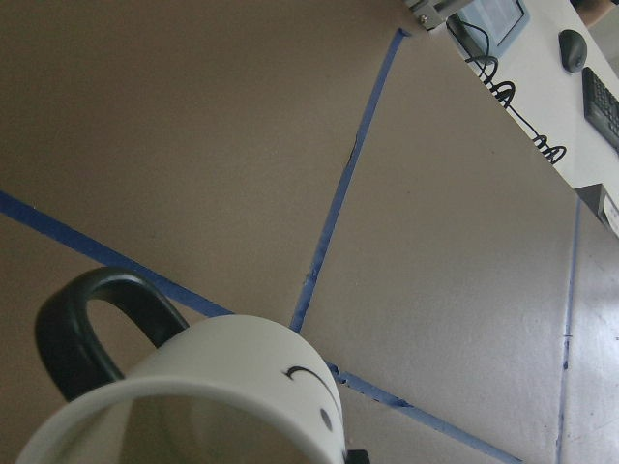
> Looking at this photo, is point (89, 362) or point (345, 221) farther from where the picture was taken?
point (345, 221)
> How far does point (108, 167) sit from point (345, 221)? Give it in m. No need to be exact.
0.18 meters
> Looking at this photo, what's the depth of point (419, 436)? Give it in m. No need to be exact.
0.38 meters
